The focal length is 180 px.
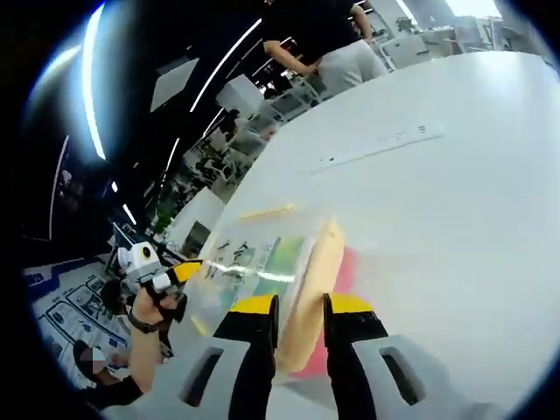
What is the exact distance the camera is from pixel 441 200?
17.3cm

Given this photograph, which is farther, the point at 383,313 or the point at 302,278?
the point at 383,313

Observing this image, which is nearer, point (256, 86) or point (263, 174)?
point (263, 174)

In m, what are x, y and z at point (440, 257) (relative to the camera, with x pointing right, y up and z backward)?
(0.144, -0.046, -0.142)

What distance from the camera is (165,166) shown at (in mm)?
4377

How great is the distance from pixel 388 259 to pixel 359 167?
0.190 metres

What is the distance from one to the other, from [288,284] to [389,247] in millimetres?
130

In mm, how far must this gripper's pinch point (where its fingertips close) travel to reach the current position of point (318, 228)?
48

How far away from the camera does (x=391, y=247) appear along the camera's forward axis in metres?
0.191

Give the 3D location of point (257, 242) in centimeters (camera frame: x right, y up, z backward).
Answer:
(-4.4, -3.3, -19.7)

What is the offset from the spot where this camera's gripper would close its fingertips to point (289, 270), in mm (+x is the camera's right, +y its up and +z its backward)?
(-18, 9, -12)

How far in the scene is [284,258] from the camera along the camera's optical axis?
152 millimetres

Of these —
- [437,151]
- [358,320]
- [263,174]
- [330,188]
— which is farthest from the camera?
[263,174]

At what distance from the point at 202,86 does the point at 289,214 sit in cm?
511.8

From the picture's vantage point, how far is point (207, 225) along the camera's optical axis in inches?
75.64

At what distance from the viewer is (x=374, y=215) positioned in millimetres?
235

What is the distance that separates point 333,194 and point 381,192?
92 mm

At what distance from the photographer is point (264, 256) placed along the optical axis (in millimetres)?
172

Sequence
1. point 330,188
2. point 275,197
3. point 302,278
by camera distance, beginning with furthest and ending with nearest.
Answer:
point 275,197
point 330,188
point 302,278

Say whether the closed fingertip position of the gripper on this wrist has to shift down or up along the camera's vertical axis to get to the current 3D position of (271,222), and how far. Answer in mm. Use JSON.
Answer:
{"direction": "up", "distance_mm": 44}

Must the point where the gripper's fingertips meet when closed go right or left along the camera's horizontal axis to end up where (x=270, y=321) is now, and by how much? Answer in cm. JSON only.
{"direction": "left", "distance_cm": 2.4}

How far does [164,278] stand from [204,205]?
195.8 cm

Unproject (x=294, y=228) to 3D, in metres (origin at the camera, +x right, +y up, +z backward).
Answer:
(-0.003, -0.015, -0.172)

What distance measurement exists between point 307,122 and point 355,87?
289 millimetres

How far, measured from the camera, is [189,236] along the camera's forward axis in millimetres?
1735

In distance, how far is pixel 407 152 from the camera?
0.256m

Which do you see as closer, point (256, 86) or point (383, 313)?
point (383, 313)
